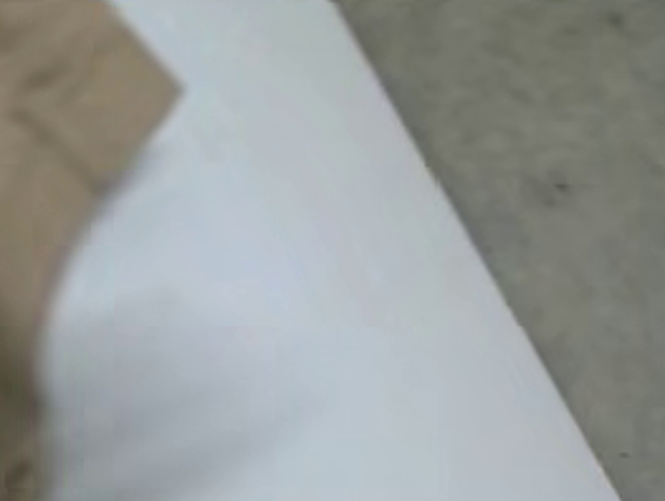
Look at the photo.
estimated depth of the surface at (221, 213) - 51.7 cm.
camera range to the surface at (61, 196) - 43.3 cm.
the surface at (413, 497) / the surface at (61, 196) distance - 23.7 cm.
